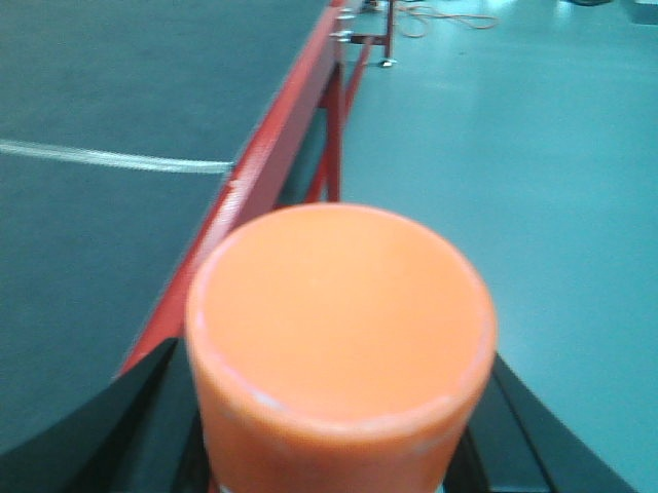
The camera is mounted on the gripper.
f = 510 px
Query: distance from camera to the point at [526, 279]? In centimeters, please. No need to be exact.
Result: 150 cm or so.
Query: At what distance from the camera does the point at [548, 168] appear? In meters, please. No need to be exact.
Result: It's about 1.88 m away.
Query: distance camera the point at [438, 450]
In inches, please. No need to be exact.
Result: About 3 in from the camera.
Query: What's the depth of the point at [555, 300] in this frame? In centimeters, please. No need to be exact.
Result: I'd say 145 cm.
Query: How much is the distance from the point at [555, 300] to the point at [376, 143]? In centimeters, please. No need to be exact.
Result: Roughly 91 cm.
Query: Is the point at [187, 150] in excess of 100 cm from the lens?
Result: no
